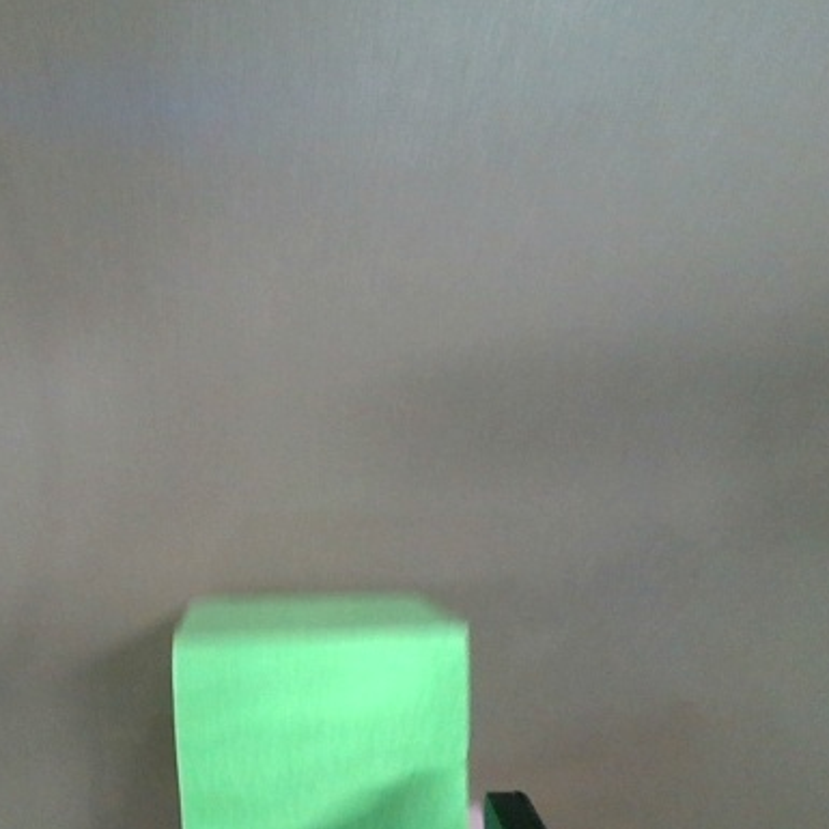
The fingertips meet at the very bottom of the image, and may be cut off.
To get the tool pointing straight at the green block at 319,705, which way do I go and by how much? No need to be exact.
Right by 2 centimeters / up by 2 centimeters.
